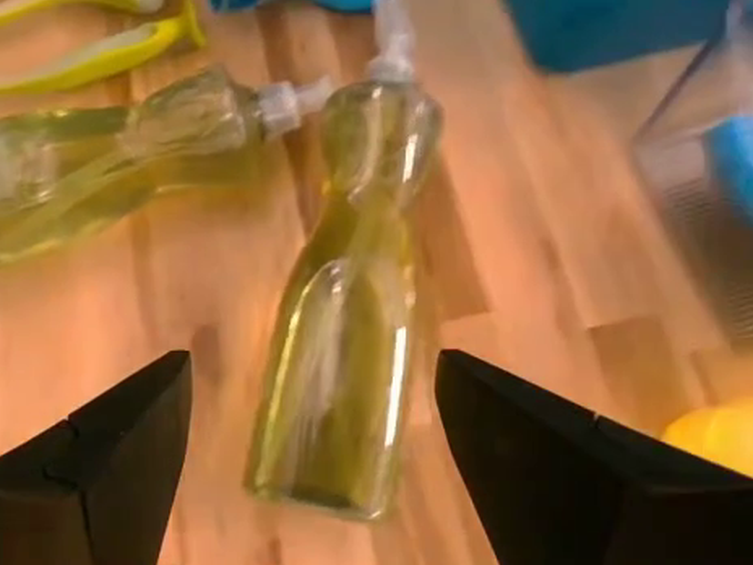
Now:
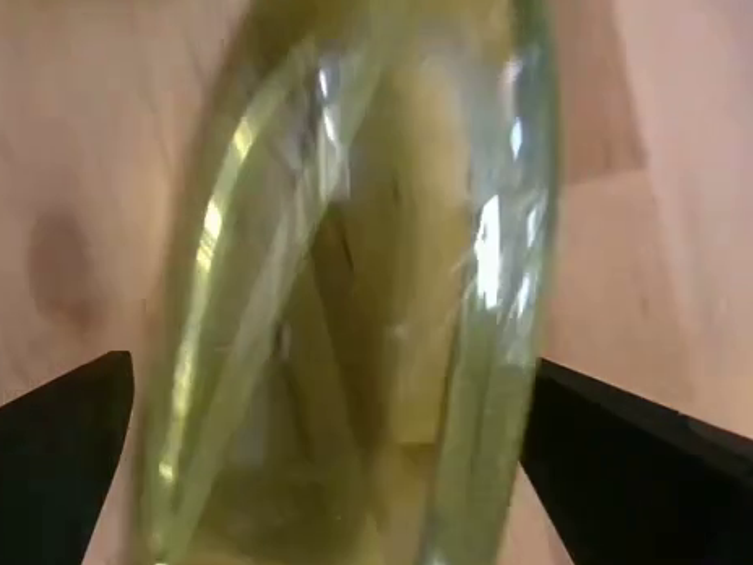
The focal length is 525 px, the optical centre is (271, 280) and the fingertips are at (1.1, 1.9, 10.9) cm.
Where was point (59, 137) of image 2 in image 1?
[211, 292]
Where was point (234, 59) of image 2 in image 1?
[301, 263]
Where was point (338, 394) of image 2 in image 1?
[349, 421]
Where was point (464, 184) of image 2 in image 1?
[390, 318]
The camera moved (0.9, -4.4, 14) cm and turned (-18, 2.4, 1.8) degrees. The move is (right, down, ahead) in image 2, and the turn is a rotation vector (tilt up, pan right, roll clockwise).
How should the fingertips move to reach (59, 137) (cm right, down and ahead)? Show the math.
In image 1: (211, 292)
Lens distortion: small
With the camera's turn undone = (211, 292) rotated by (18, -2.4, -1.8) degrees = (183, 125)
Disparity in x = 183 - 59 = 124 px
Pixels from centre = 183 - 271 = -88 px
Depth = (focal length × move right - pixels from centre × move ahead) / disparity = (525 × 0.9 - (-88) × 14) / 124 = (472.5 - (-1232)) / 124 = 1704.5 / 124 = 13.7 cm
Right of the camera = (x - centre x) × depth / focal length = (59 - 271) × 13.7 / 525 = -5.5 cm
Down from the camera = (y - centre y) × depth / focal length = (137 - 280) × 13.7 / 525 = -3.7 cm
From the fingertips = (right, down, depth) - fingertips = (-5.5, -3.7, 13.7) - (1.1, 1.9, 10.9) = (-6.6, -5.6, 2.8) cm
Would the fingertips close on that exact spot? no
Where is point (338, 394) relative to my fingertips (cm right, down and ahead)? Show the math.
In image 1: (349, 421)
Lens distortion: small
With the camera's turn undone = (349, 421) rotated by (18, -2.4, -1.8) degrees = (326, 250)
Disparity in y = 250 - 394 = -144 px
Pixels from centre = 250 - 280 = -30 px
Depth = (focal length × move down - pixels from centre × move ahead) / disparity = (525 × (-4.4) - (-30) × 14) / (-144) = (-2310 - (-420)) / (-144) = -1890 / (-144) = 13.1 cm
Right of the camera = (x - centre x) × depth / focal length = (338 - 271) × 13.1 / 525 = 1.7 cm
Down from the camera = (y - centre y) × depth / focal length = (394 - 280) × 13.1 / 525 = 2.8 cm
From the fingertips = (right, down, depth) - fingertips = (1.7, 2.8, 13.1) - (1.1, 1.9, 10.9) = (0.6, 0.9, 2.2) cm
Would the fingertips close on that exact spot? no
